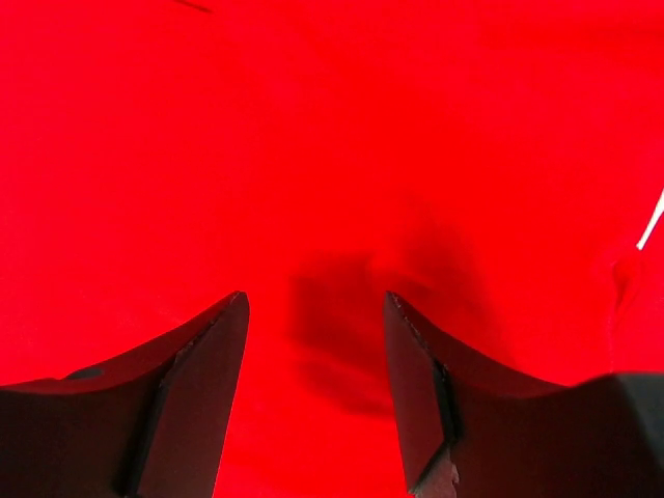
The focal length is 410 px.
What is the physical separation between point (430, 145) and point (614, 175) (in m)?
0.07

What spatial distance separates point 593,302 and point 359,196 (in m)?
0.11

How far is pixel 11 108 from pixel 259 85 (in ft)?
0.42

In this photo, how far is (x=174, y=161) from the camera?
19.0cm

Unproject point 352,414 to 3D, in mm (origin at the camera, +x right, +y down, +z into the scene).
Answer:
(10, 83, 211)

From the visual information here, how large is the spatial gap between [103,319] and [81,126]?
0.336ft

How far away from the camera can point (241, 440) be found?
0.753 feet

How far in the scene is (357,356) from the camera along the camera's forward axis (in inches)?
7.91

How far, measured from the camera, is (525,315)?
0.18 m

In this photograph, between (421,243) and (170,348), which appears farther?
(421,243)

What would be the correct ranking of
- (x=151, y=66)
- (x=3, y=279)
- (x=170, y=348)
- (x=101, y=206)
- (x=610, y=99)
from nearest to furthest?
1. (x=170, y=348)
2. (x=610, y=99)
3. (x=151, y=66)
4. (x=101, y=206)
5. (x=3, y=279)

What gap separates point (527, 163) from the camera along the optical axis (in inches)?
6.40

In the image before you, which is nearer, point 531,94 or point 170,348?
point 170,348

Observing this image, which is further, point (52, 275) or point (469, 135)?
point (52, 275)

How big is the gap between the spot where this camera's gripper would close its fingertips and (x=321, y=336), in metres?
0.06

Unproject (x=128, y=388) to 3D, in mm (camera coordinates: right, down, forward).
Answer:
(-32, 21, 62)

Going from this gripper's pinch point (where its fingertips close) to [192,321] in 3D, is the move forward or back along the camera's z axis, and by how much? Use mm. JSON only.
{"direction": "back", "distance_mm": 40}

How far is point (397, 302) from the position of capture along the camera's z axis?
0.421ft

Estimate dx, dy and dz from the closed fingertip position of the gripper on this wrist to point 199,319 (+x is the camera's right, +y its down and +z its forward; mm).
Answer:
(-30, 1, -38)

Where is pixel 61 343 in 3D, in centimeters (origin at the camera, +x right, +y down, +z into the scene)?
(-15.8, 5.2, 23.4)

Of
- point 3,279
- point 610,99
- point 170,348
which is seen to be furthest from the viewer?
point 3,279

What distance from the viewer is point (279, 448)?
226mm

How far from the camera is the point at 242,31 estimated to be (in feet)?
0.55

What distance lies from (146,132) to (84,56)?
0.142 ft

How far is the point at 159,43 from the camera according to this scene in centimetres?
17.6

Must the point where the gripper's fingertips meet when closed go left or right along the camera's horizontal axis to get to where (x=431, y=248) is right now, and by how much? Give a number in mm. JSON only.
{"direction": "right", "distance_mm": 50}
